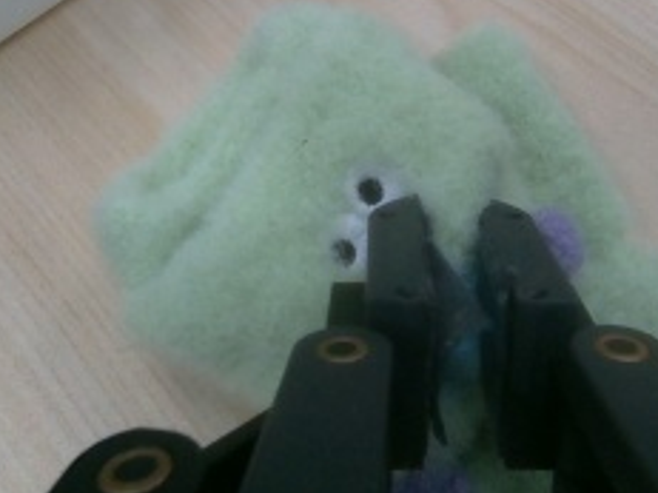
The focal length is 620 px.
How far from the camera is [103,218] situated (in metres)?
0.137

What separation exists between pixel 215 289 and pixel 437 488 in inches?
2.21

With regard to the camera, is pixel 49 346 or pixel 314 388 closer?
pixel 314 388

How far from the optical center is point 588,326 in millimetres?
73

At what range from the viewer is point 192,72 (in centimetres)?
14.7

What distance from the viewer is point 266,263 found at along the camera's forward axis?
10.5 cm

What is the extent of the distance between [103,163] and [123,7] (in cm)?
4.4

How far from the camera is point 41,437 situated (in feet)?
0.407

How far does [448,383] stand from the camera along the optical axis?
86 mm

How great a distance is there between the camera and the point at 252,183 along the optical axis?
12.9 centimetres

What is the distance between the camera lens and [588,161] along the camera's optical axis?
0.404ft

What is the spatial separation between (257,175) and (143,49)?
0.165ft

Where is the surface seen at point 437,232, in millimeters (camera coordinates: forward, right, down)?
(97, 17, -2)

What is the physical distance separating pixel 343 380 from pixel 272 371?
0.123ft

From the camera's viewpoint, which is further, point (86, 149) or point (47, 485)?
point (86, 149)

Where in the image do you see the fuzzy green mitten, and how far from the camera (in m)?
(280,220), 0.110 m

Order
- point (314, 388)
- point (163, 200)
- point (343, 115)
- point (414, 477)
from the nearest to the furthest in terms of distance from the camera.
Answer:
1. point (314, 388)
2. point (414, 477)
3. point (343, 115)
4. point (163, 200)

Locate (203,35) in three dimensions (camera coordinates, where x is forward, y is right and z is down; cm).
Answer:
(15.0, -3.0, -5.1)
